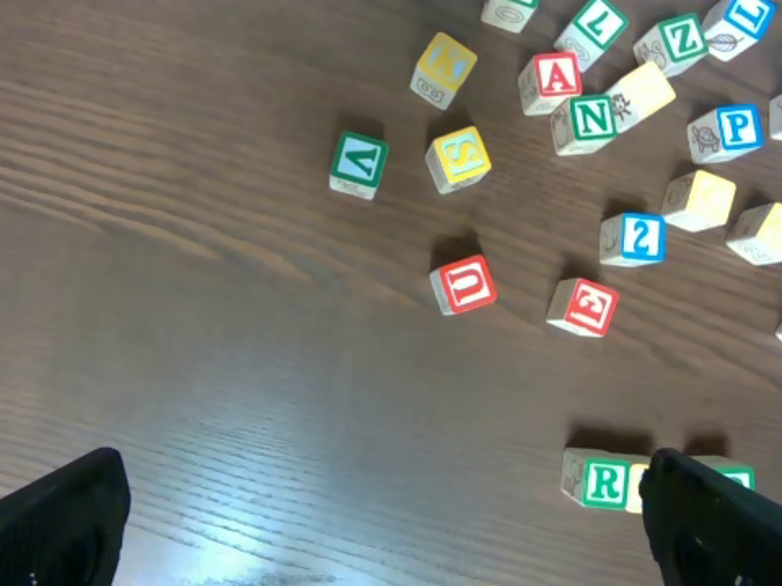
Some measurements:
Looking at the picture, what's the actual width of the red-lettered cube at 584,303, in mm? 37 millimetres
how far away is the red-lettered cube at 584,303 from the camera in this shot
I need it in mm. 334 millimetres
